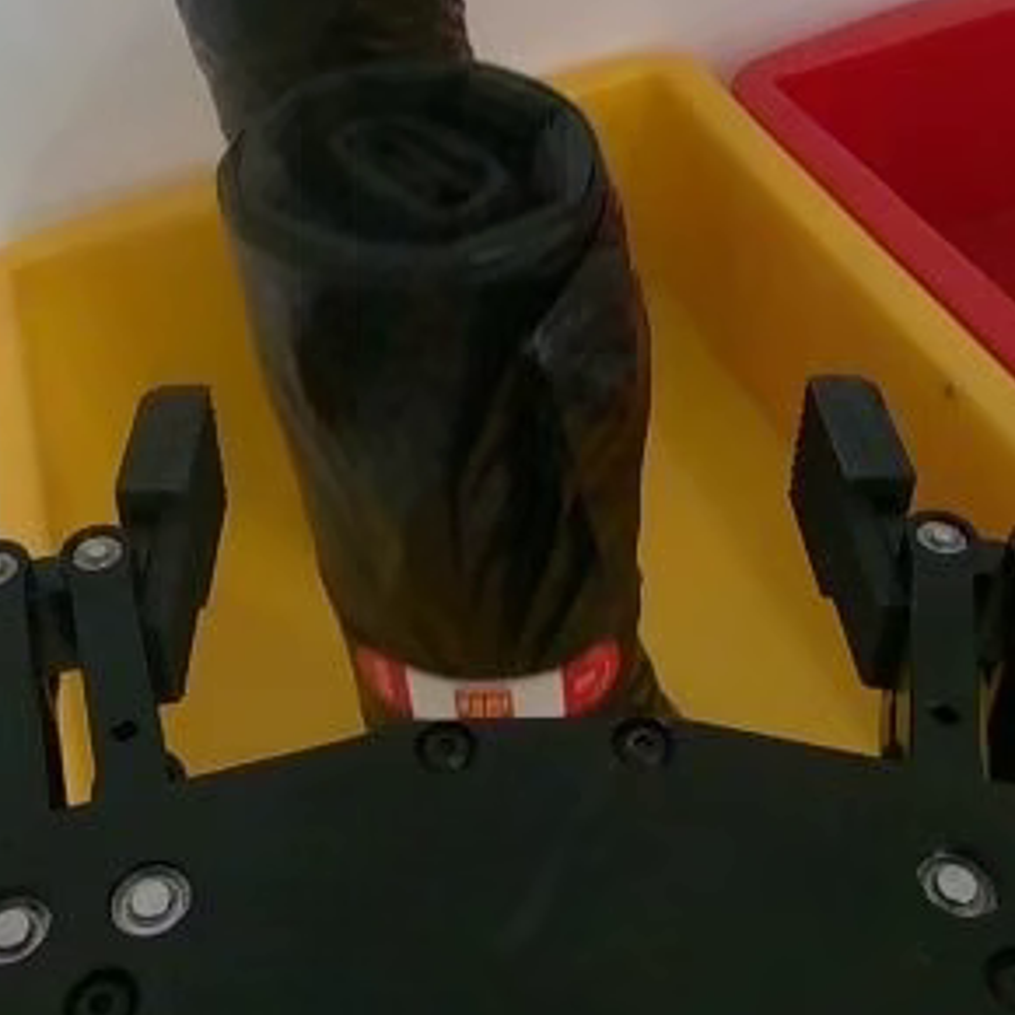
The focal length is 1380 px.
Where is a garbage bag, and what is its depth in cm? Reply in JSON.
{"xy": [432, 334], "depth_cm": 14.1}
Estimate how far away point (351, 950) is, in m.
0.089
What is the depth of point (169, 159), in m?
0.348
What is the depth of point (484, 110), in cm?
16.1
